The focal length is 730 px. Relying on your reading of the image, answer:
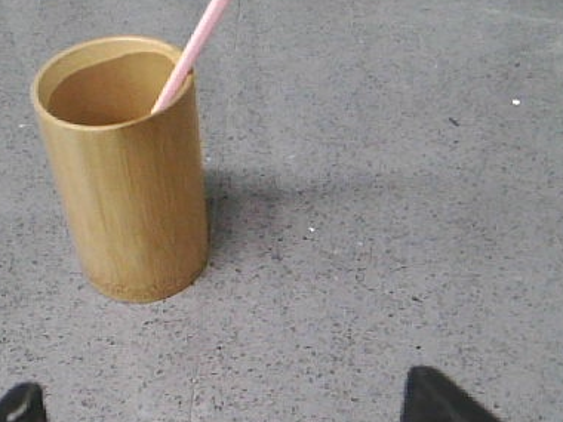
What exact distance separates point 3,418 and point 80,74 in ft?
1.025

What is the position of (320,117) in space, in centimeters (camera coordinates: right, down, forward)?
(2.9, -7.0, 55.5)

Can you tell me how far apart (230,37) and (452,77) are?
0.620ft

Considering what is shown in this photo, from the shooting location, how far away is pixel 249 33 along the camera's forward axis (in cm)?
64.2

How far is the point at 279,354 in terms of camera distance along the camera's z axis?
39.8 cm

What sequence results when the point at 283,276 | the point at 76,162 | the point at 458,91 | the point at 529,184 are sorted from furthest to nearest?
1. the point at 458,91
2. the point at 529,184
3. the point at 283,276
4. the point at 76,162

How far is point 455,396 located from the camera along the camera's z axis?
0.340 feet

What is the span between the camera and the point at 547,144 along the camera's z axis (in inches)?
21.02

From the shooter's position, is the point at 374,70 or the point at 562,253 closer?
the point at 562,253

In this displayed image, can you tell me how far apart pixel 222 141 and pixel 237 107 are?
0.043m

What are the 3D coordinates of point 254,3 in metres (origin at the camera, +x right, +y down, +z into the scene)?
(-0.026, -0.191, 0.678)

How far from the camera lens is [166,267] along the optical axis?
0.406 m

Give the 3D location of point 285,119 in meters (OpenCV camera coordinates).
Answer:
(0.003, -0.069, 0.553)

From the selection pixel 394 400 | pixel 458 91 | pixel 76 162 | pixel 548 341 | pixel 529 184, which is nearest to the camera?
pixel 76 162

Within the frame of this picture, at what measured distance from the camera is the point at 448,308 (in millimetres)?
424

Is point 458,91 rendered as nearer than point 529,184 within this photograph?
No

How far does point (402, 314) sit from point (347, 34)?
30.5 centimetres

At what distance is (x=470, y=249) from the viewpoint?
1.504 feet

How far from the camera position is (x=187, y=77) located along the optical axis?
0.363m

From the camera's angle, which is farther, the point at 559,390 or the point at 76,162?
the point at 559,390

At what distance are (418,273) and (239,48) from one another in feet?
0.913

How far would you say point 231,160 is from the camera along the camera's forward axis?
517mm

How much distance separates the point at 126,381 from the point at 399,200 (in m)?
0.216
